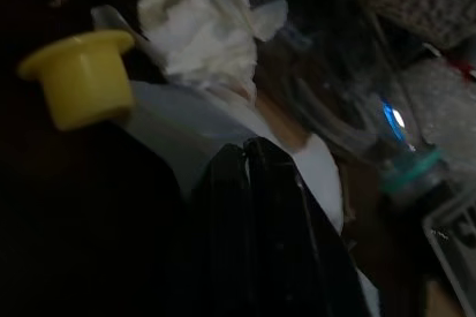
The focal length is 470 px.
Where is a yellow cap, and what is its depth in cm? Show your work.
Pixel: (80, 73)
Edge pixels: (69, 37), (94, 122)
Span in pixels = sqrt((94 - 69)**2 + (122 - 37)**2) = 89 px
Real span ~ 2.4 cm
Distance = focal length * real span / span in pixels = 470 * 2.4 / 89 = 12.7 cm
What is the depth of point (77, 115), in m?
0.124
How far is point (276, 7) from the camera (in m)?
0.199
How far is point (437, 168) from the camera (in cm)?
21.8
